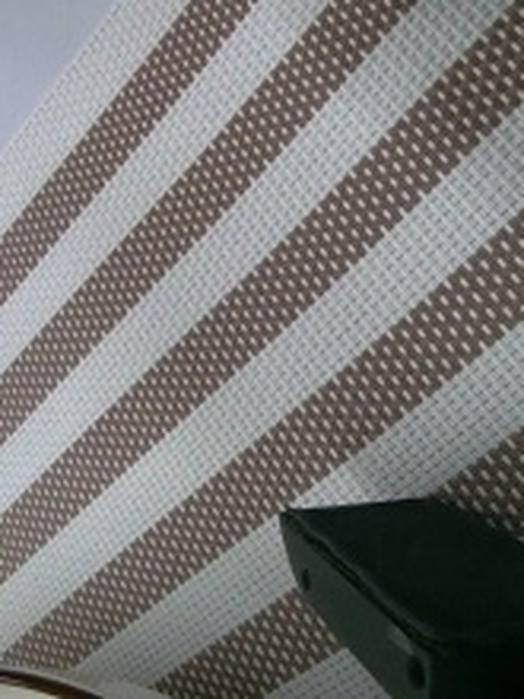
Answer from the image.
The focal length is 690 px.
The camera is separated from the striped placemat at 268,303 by 11.3 cm.
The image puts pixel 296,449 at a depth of 11.2 cm.
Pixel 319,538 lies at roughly 8.2 cm from the camera.
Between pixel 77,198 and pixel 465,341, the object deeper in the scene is pixel 77,198.
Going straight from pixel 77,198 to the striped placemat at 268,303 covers 4.8 cm.
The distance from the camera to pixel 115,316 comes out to 13.0 cm.
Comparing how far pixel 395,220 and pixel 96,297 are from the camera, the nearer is pixel 395,220.
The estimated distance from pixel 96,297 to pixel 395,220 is 6.1 cm.
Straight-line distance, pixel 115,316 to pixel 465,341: 6.5 cm.
